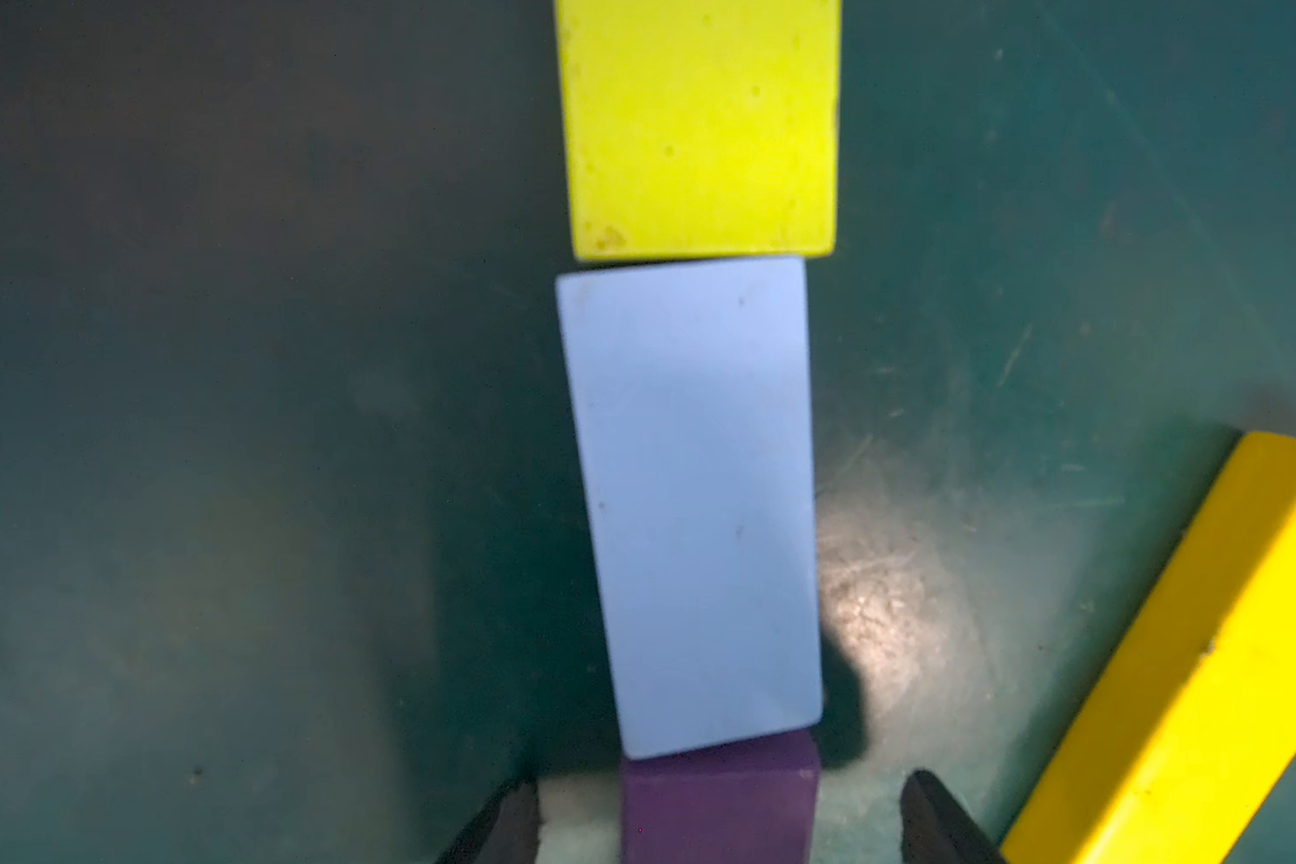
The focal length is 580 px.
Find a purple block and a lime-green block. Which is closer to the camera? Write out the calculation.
Purple block: pixel (718, 837), depth ≈ 8.3 cm
Lime-green block: pixel (699, 69), depth ≈ 6.0 cm
Comparison: 6.0 < 8.3
Closer to the camera: lime-green block
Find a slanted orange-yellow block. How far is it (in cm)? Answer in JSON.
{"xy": [1220, 681], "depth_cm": 9.6}
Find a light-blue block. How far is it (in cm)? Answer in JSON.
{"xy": [696, 500], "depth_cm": 7.3}
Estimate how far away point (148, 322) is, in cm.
7.1
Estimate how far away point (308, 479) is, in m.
0.078
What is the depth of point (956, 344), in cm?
8.8
